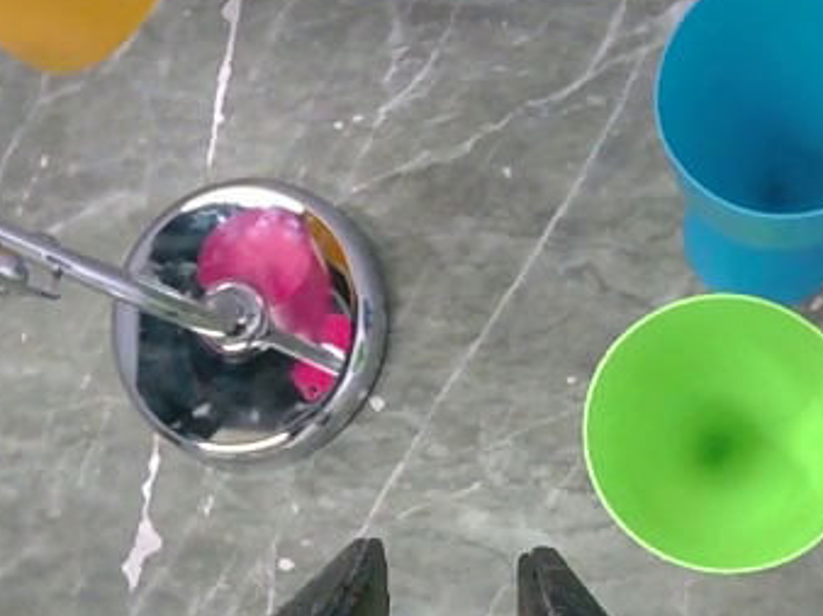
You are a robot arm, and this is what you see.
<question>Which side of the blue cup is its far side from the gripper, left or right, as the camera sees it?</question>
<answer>Right</answer>
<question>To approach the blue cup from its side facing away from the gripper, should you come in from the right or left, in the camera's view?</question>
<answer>Right</answer>
